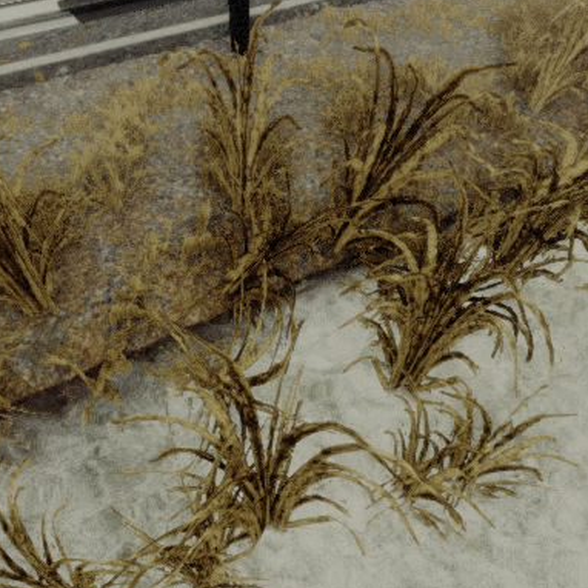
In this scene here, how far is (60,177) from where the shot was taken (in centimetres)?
408

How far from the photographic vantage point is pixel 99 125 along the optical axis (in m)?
4.55

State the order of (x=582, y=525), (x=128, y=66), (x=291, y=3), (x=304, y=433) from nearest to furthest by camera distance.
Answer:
(x=304, y=433), (x=582, y=525), (x=128, y=66), (x=291, y=3)

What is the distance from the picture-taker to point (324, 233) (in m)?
3.58

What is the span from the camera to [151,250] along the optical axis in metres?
3.55

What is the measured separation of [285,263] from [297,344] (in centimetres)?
61

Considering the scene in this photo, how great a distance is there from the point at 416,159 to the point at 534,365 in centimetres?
208

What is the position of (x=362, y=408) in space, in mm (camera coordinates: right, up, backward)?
(458, -770, -3581)

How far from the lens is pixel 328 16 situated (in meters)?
5.88

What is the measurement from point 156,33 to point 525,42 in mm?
4096

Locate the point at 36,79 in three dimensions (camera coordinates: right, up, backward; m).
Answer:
(-2.78, 2.32, -4.87)

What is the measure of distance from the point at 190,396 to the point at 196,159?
2106 mm

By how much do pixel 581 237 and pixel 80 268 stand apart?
3.50m

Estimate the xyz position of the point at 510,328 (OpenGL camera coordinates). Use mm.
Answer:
(1669, -240, -4046)

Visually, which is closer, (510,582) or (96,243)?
(510,582)

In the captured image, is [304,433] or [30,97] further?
[30,97]

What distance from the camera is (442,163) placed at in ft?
14.5

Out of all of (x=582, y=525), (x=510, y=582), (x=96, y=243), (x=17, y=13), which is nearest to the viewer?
(x=510, y=582)

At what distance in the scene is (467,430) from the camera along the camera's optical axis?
103 inches

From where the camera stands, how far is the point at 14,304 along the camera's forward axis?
3.03 m

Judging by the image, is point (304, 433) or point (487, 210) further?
point (487, 210)

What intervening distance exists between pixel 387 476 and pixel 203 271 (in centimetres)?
184

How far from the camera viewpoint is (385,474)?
3.33 meters
